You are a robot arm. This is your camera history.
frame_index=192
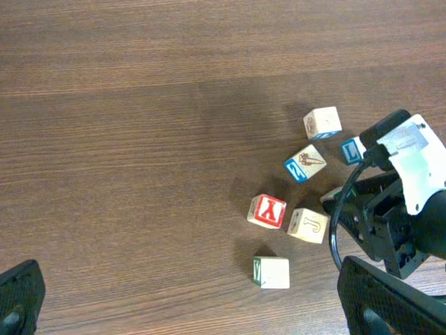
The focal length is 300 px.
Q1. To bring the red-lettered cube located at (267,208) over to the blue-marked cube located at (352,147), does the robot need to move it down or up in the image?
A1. up

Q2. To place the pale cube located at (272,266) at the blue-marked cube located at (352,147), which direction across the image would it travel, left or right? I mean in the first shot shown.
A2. right

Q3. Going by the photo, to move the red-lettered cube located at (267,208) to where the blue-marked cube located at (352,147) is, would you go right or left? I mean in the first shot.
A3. right

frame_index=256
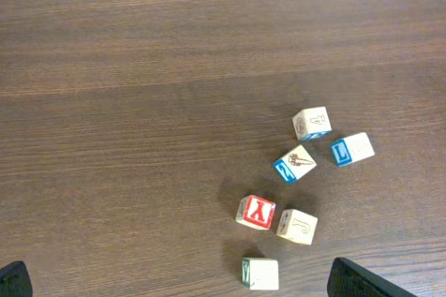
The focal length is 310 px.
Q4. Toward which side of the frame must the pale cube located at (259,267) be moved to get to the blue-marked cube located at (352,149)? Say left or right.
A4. right

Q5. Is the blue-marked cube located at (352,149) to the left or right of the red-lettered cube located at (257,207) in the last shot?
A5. right

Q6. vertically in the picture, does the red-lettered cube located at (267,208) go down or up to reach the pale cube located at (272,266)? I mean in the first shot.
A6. down

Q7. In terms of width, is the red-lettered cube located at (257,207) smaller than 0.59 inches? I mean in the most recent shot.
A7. no

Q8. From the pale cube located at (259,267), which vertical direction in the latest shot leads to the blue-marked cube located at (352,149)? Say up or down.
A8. up

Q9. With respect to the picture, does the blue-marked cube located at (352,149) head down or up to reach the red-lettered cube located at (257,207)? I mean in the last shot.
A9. down

